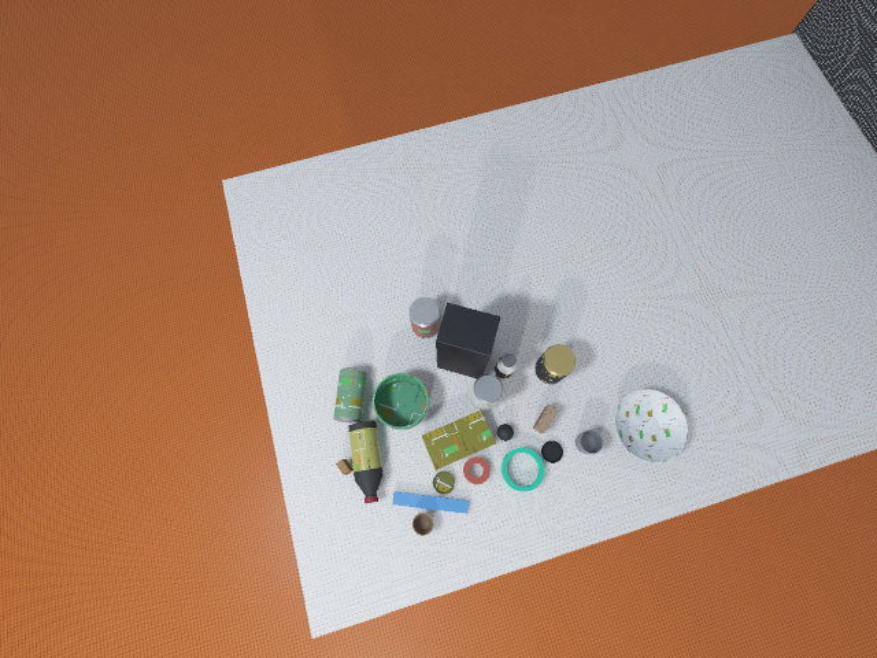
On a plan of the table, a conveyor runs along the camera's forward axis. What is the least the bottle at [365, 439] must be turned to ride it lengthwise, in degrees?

about 8°

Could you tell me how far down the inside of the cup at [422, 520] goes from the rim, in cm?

about 3.5 centimeters

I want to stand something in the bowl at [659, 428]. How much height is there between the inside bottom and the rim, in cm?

about 4.0 centimeters

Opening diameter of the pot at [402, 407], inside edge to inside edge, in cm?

about 11.9 centimeters

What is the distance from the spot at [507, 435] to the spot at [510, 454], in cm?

about 4.5 centimeters

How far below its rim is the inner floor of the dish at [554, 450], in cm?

about 0.6 centimeters

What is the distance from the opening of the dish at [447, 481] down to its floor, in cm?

about 0.7 centimeters

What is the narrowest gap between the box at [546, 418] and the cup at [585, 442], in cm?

about 7.0 centimeters

